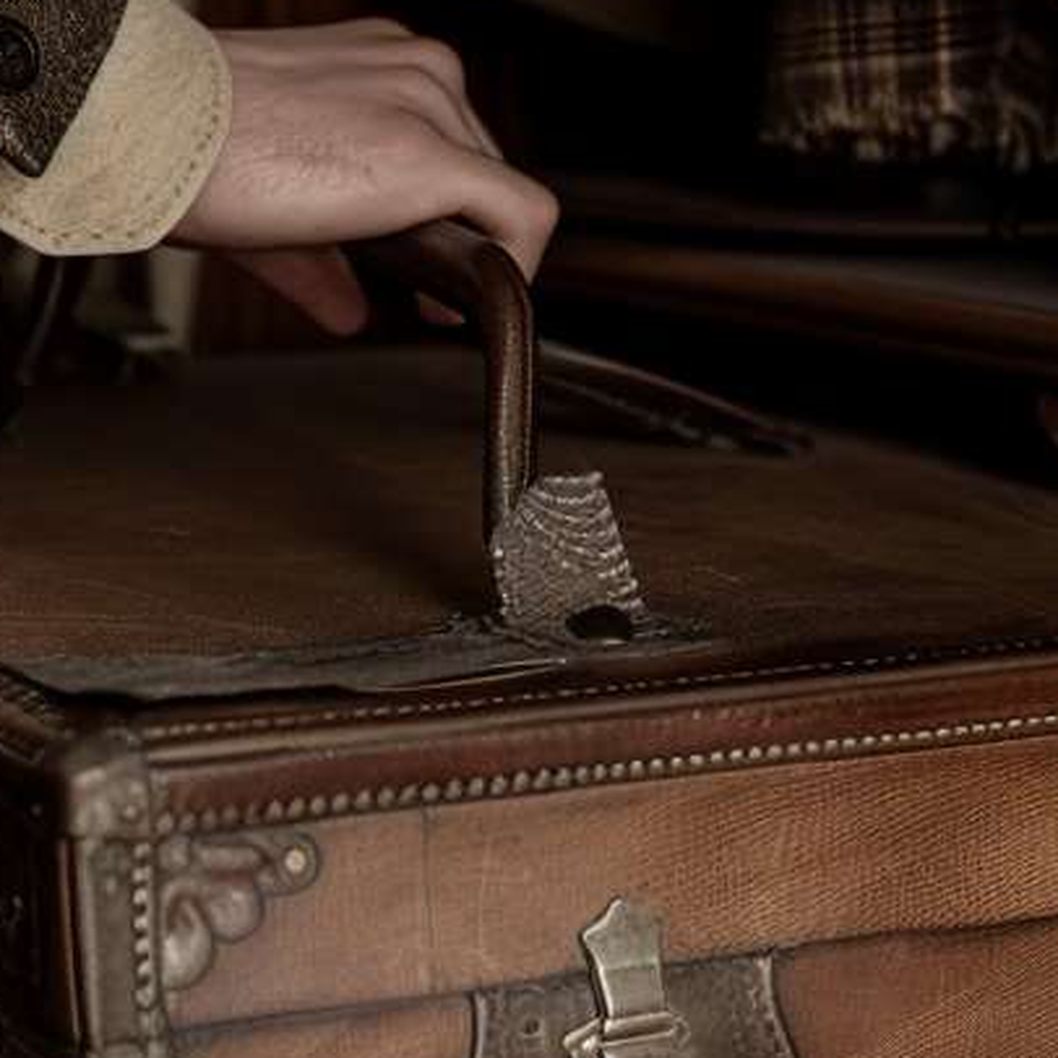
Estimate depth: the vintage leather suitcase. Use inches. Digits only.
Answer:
45.1
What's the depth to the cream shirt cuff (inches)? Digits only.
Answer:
50.3
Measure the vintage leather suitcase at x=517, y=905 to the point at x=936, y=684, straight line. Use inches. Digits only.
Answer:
5.2
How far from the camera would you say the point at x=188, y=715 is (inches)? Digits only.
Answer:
44.3
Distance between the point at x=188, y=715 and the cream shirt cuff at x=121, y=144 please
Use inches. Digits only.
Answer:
8.5
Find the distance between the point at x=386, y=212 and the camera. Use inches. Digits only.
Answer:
52.1
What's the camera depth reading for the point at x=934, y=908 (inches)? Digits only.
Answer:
46.7
